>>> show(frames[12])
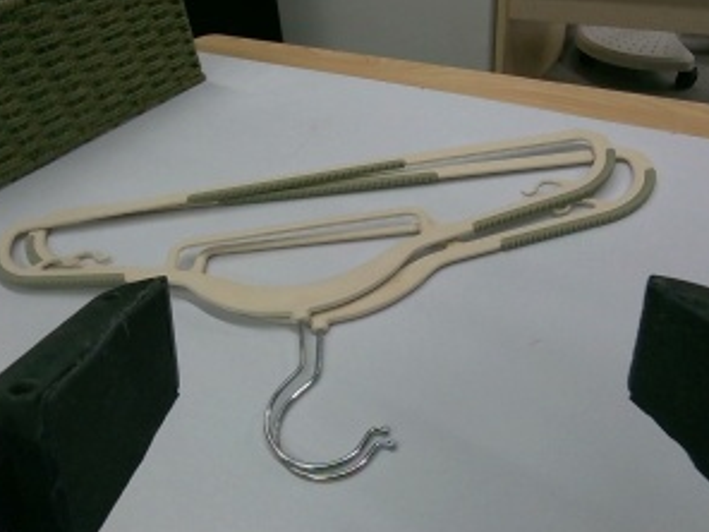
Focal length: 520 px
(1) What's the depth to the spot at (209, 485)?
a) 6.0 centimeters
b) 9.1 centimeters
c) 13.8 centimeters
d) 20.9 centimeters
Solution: d) 20.9 centimeters
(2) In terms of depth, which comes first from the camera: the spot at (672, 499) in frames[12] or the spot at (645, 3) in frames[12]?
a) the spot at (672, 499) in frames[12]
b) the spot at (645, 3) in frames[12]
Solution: a) the spot at (672, 499) in frames[12]
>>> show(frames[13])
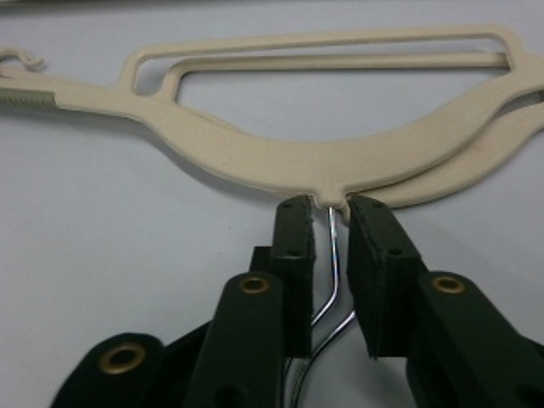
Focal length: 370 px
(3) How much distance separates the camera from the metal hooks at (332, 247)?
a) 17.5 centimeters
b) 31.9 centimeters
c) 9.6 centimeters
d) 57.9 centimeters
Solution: c) 9.6 centimeters
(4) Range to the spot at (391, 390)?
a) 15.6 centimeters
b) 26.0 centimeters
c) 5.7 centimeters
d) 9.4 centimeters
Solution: d) 9.4 centimeters
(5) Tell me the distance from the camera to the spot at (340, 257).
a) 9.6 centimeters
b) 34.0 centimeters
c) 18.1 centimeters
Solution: a) 9.6 centimeters
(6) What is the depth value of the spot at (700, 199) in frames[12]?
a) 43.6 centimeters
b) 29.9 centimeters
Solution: b) 29.9 centimeters
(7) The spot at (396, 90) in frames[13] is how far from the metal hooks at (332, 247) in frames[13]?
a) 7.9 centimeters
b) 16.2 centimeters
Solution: a) 7.9 centimeters
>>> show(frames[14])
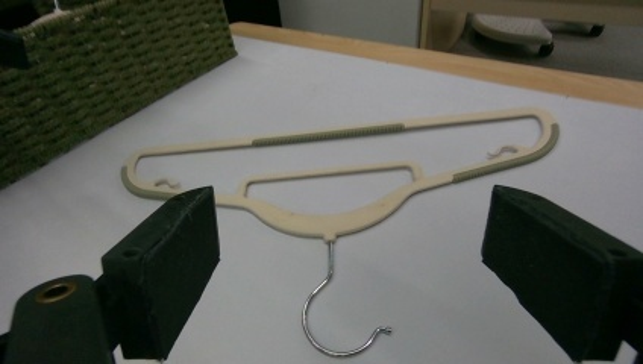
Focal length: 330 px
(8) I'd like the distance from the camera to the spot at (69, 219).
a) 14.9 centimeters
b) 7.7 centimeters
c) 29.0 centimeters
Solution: c) 29.0 centimeters
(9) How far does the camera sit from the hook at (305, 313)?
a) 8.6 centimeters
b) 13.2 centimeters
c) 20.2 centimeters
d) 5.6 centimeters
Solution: c) 20.2 centimeters
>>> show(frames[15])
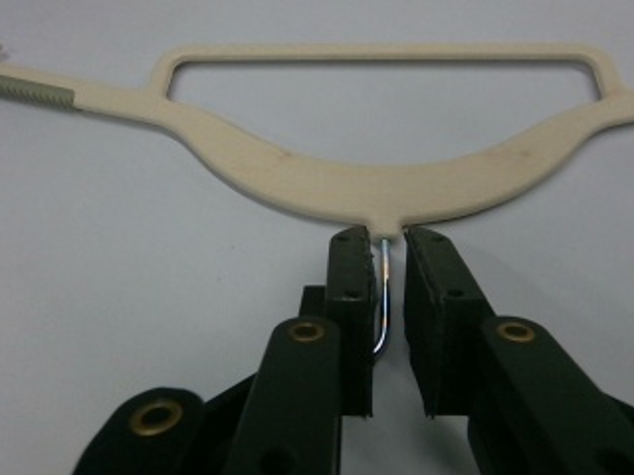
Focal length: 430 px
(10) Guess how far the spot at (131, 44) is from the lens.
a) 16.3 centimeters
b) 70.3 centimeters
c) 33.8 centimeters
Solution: a) 16.3 centimeters
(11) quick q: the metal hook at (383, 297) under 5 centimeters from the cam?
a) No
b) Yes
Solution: a) No
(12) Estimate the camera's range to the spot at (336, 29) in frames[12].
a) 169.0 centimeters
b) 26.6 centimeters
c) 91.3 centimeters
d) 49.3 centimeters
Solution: a) 169.0 centimeters
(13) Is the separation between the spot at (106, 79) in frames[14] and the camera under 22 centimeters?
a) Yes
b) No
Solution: b) No
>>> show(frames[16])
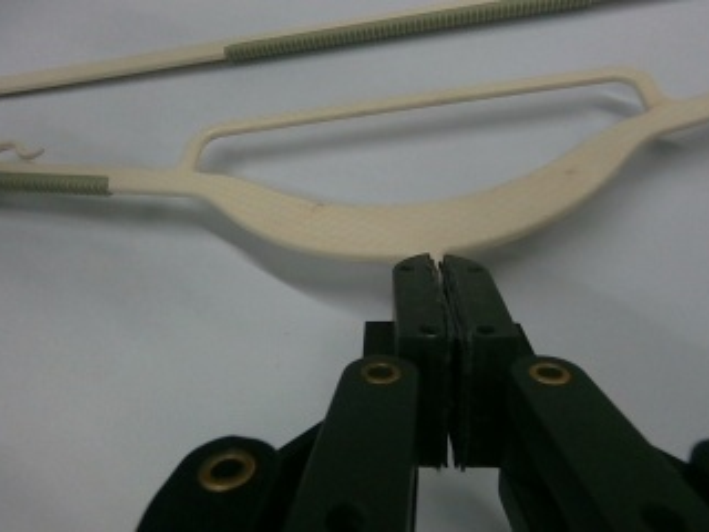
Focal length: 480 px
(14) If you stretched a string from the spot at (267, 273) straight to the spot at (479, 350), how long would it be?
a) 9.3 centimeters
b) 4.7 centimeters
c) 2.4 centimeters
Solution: a) 9.3 centimeters
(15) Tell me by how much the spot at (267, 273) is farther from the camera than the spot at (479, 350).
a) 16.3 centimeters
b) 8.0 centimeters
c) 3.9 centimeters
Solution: b) 8.0 centimeters
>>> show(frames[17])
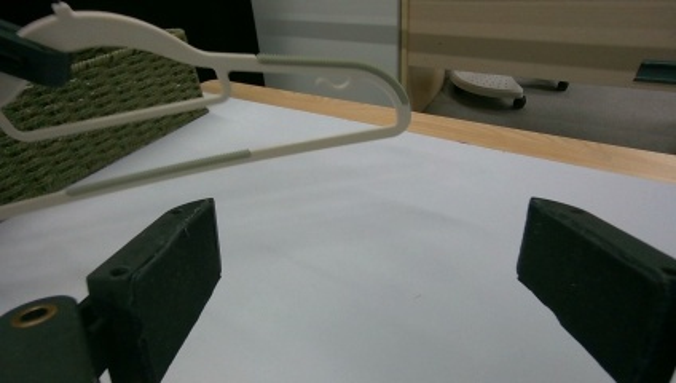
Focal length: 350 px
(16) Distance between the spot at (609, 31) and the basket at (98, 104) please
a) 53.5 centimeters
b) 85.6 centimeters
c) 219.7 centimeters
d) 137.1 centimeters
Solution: d) 137.1 centimeters
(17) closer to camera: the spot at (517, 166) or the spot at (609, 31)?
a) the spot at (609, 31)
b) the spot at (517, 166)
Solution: b) the spot at (517, 166)
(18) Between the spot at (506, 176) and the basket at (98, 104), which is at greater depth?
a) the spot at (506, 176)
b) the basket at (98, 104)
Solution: b) the basket at (98, 104)
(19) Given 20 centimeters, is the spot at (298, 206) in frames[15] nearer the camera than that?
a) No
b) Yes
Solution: b) Yes
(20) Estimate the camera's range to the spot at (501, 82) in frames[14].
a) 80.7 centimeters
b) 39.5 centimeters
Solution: b) 39.5 centimeters
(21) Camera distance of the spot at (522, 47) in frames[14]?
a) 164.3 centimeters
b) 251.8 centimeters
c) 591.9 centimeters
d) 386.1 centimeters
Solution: a) 164.3 centimeters
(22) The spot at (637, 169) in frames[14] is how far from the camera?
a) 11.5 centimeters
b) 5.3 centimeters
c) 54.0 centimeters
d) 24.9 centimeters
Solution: d) 24.9 centimeters
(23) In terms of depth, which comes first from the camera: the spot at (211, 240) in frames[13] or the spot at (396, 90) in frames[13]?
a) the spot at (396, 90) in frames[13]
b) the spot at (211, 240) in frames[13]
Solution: b) the spot at (211, 240) in frames[13]
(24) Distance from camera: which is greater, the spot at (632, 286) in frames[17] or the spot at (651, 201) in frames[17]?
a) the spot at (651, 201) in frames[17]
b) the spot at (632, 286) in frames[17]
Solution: a) the spot at (651, 201) in frames[17]
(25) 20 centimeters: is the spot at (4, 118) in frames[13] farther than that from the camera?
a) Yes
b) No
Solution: b) No
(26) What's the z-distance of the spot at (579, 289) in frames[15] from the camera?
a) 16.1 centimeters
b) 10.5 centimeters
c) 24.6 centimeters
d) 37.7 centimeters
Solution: b) 10.5 centimeters
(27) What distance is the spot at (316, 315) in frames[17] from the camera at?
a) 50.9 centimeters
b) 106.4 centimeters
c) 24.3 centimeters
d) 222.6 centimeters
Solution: c) 24.3 centimeters
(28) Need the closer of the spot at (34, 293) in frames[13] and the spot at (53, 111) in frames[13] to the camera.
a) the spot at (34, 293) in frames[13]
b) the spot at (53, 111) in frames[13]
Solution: a) the spot at (34, 293) in frames[13]
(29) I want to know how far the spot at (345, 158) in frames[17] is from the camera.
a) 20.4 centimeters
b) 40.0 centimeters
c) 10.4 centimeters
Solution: b) 40.0 centimeters
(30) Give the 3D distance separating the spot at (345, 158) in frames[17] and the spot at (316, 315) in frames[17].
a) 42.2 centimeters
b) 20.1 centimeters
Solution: b) 20.1 centimeters
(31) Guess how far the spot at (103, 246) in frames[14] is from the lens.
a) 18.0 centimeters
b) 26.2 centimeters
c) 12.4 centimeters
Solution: b) 26.2 centimeters
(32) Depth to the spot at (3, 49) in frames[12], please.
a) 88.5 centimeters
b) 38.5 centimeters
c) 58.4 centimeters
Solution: b) 38.5 centimeters
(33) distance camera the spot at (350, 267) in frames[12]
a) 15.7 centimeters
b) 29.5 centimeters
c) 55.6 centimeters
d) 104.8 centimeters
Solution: b) 29.5 centimeters
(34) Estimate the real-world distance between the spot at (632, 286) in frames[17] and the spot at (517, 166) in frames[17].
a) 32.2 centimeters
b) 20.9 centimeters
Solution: a) 32.2 centimeters
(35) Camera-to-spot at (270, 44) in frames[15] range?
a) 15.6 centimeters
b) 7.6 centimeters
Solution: a) 15.6 centimeters
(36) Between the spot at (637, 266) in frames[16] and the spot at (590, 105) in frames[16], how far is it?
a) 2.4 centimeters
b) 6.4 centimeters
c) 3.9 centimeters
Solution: b) 6.4 centimeters
